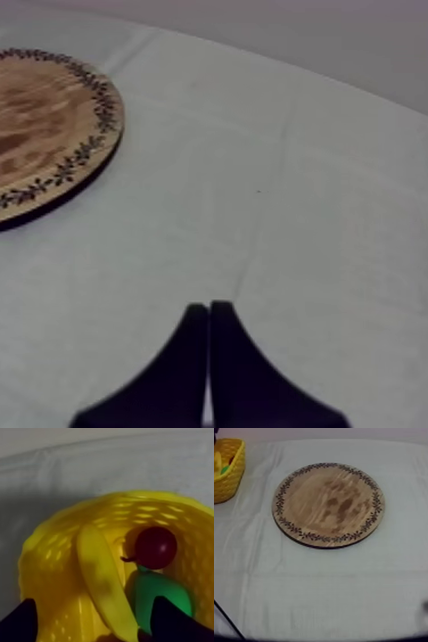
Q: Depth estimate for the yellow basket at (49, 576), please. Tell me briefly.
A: 9.0 in from the camera.
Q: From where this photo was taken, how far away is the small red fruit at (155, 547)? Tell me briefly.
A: Close to 10.6 in.
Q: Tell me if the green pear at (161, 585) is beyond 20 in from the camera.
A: No.
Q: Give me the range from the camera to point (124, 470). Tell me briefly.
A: 12.6 in or so.
